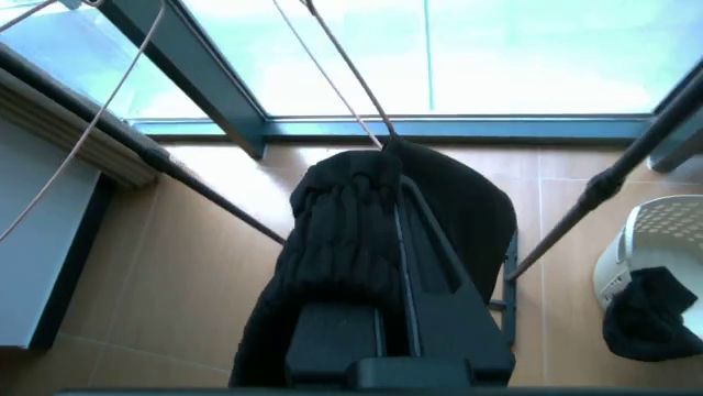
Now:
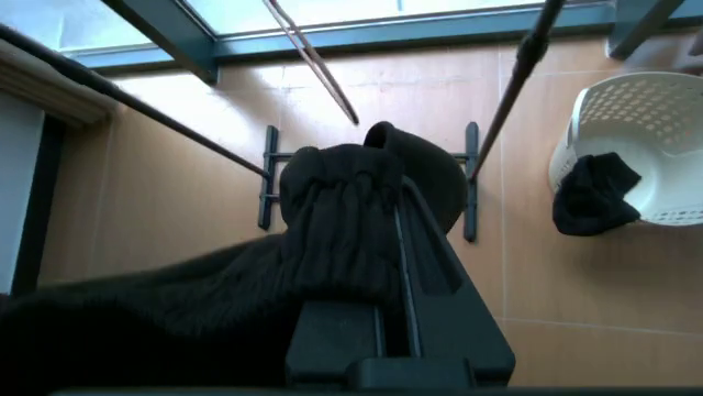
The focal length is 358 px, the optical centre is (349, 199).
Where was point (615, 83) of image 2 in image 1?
[667, 202]
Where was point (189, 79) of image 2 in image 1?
[236, 153]
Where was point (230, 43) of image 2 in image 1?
[279, 124]
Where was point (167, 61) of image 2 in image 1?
[219, 134]
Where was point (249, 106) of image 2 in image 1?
[291, 183]
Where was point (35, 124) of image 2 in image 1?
[89, 182]
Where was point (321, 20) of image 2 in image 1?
[367, 111]
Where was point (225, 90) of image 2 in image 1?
[269, 166]
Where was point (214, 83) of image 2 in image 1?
[260, 158]
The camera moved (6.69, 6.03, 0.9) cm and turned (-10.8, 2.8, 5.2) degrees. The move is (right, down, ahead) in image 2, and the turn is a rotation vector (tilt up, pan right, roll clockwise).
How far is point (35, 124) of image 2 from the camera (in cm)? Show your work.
Same point in image 1: (89, 182)
Lens distortion: small
With the camera's turn undone = (89, 182) rotated by (10.8, -2.8, -5.2) degrees = (52, 137)
Shift in x = 52 - 35 = 17 px
Pixels from centre = 52 - 349 = -297 px
Depth = (focal length * move right - pixels from centre * move ahead) / shift = (358 * 6.69 - (-297) * 0.9) / 17 = (2395.02 - (-267.3)) / 17 = 2662.32 / 17 = 156.6 cm
